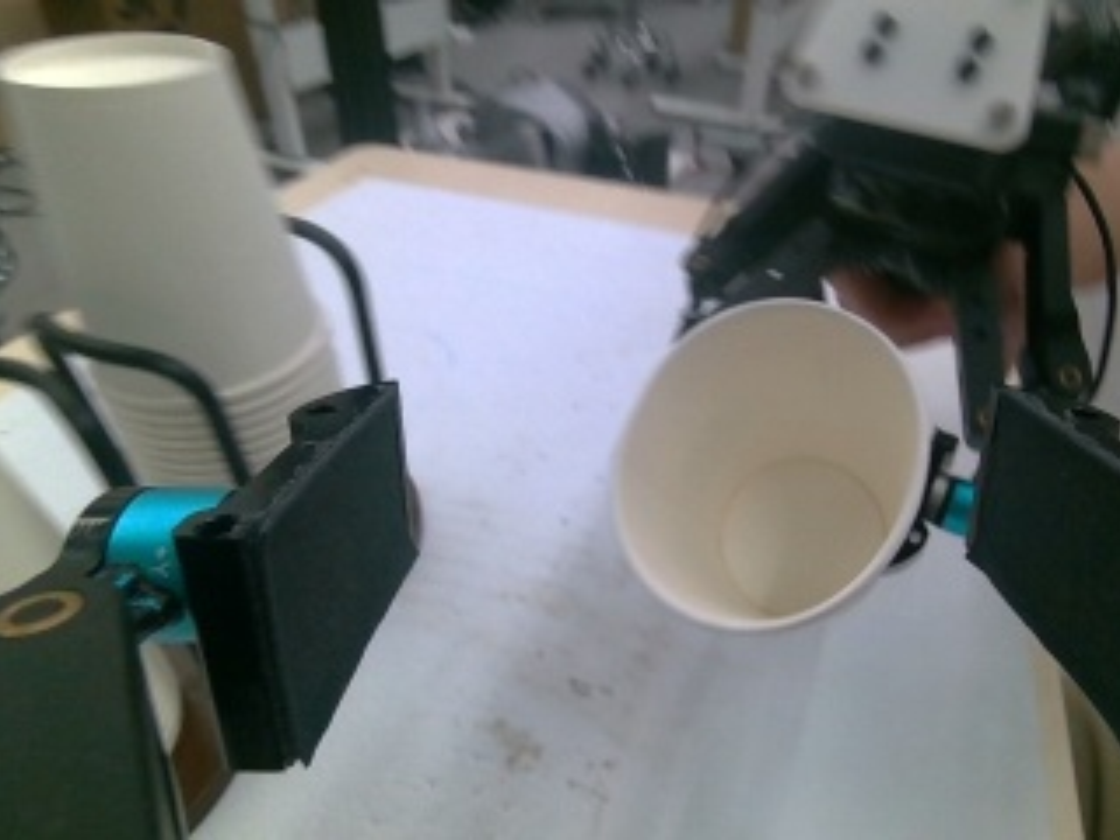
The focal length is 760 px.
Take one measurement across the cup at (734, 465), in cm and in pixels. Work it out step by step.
Real span ~ 7.0 cm
Endpoints: (617, 465), (925, 465)
Apparent span = 925 - 617 = 308 px
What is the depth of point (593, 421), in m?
0.399
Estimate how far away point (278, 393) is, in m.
0.244
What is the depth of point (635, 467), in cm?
18.7
